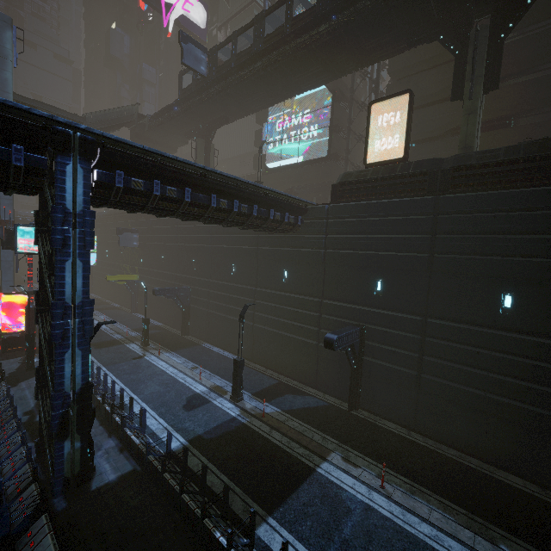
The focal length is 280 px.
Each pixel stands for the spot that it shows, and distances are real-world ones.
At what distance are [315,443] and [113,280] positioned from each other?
99.2 ft

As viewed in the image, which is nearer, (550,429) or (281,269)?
(550,429)

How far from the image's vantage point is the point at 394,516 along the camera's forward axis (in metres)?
9.37

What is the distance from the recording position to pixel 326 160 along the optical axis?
101 feet

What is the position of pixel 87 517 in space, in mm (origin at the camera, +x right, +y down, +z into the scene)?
(-5927, 7635, 8680)

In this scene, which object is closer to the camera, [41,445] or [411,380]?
[41,445]

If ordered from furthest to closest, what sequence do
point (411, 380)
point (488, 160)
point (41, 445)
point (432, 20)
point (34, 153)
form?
point (432, 20) → point (411, 380) → point (488, 160) → point (41, 445) → point (34, 153)

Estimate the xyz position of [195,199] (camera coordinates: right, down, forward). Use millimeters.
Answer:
(-3527, -3338, 12070)

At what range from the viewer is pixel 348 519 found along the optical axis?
9172 mm

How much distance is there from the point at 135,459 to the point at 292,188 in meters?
30.3

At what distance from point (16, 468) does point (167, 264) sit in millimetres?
22821

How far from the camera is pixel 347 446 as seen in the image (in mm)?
12750

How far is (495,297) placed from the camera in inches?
473

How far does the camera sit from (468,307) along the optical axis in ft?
41.5

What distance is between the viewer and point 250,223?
50.6 feet

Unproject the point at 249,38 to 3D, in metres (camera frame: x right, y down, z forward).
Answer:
(-2.35, -21.27, 24.70)

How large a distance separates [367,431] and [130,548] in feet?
35.0

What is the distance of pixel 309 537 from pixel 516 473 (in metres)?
9.75

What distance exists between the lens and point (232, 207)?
1365 centimetres

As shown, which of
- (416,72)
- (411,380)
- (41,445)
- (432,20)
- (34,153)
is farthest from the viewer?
(416,72)

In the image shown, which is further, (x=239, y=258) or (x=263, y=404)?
(x=239, y=258)

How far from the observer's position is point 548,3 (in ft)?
59.7

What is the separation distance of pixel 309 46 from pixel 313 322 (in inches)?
748
